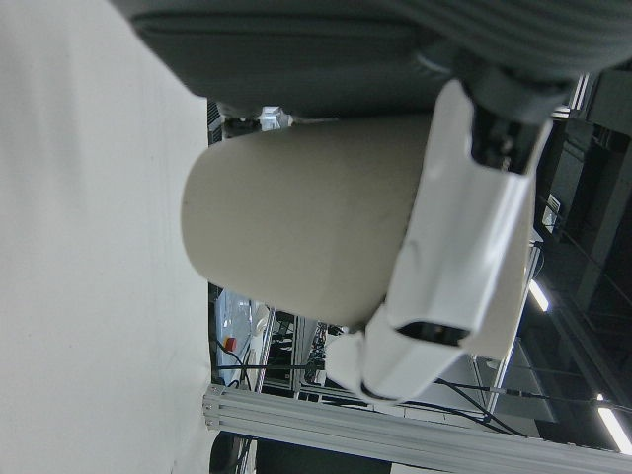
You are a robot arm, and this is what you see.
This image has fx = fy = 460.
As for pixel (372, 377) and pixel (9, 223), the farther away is pixel (9, 223).
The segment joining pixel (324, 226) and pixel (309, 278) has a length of 0.014 metres.
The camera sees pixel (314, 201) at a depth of 0.114 metres.
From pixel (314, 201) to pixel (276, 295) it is 0.030 metres.
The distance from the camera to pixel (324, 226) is 0.112 metres.
